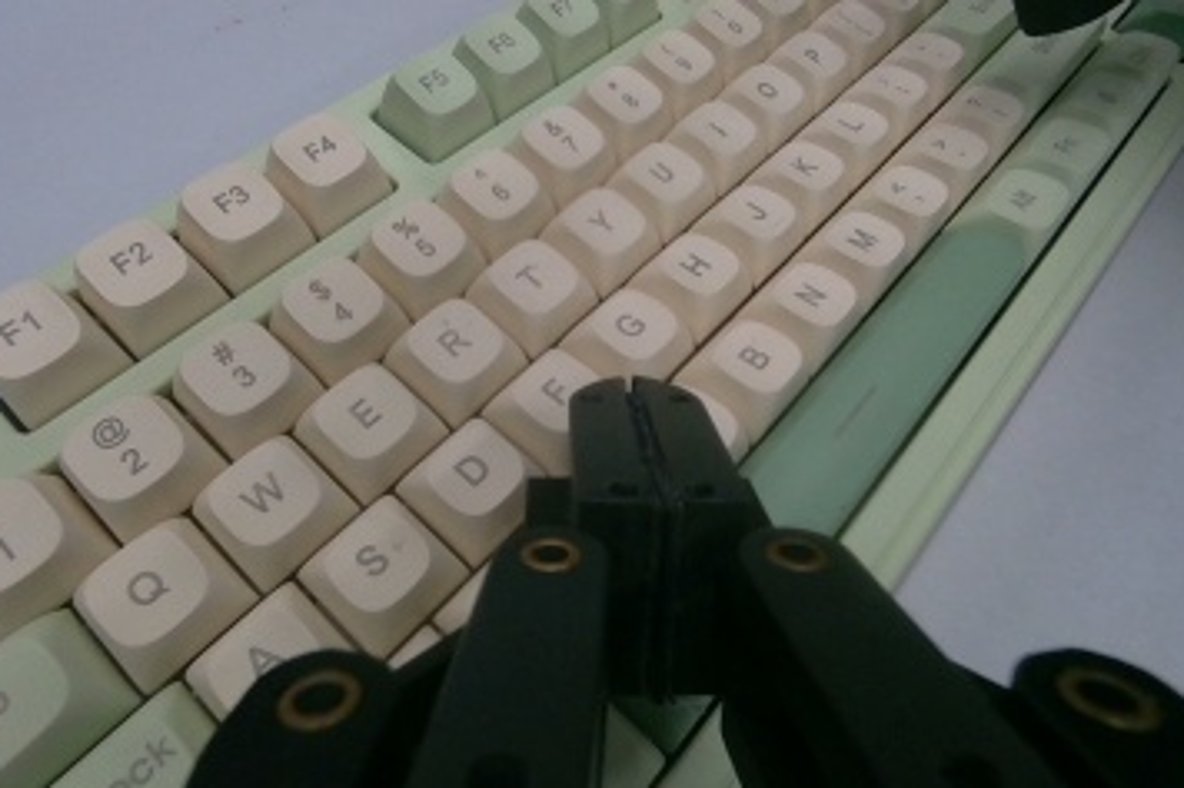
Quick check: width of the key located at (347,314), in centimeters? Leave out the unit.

1.8

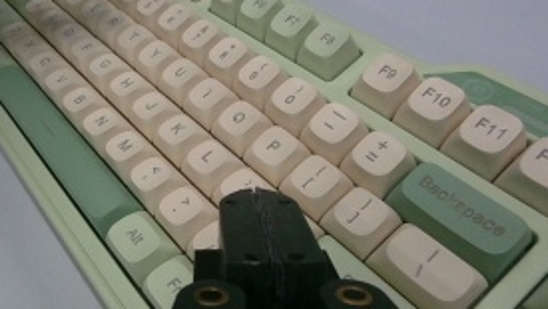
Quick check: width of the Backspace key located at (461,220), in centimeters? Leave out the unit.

1.8

